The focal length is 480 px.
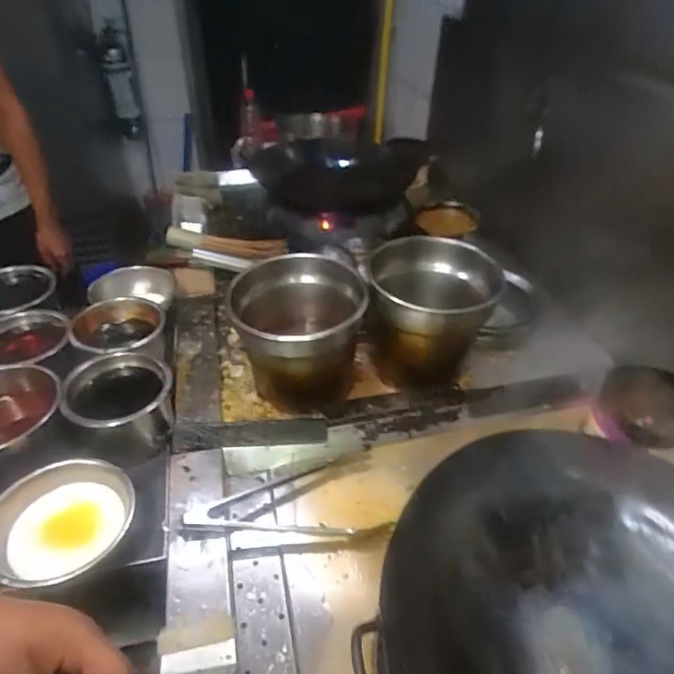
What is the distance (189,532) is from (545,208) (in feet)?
3.994

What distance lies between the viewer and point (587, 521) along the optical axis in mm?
599

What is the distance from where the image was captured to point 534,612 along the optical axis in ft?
1.775

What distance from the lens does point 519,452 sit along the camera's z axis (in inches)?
23.28

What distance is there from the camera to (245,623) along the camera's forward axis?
0.616m

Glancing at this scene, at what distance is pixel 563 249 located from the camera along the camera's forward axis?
1.448 meters

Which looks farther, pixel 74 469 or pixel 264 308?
pixel 264 308

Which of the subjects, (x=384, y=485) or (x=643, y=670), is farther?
(x=384, y=485)

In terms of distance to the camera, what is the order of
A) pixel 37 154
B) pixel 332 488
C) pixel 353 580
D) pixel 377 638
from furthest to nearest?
pixel 37 154 > pixel 332 488 > pixel 353 580 > pixel 377 638

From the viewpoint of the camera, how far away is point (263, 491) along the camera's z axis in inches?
28.88

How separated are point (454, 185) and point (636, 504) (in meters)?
0.961

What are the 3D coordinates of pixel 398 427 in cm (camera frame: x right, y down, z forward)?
(10.9, 15.8, 84.9)

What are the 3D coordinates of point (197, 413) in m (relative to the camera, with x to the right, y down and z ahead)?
(-0.248, 0.136, 0.856)

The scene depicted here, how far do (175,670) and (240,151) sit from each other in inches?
57.42

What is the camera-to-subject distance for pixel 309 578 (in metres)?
0.661

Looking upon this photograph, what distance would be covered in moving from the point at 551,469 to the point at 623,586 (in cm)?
13.9

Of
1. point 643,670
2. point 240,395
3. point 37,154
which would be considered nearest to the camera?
point 643,670

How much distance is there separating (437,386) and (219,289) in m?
0.616

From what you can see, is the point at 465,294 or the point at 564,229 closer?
the point at 465,294

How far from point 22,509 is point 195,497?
0.221 meters

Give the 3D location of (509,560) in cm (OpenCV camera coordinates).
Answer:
(20.3, 26.2, 56.7)

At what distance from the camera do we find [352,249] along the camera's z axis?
1212 mm

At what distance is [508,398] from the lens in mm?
895
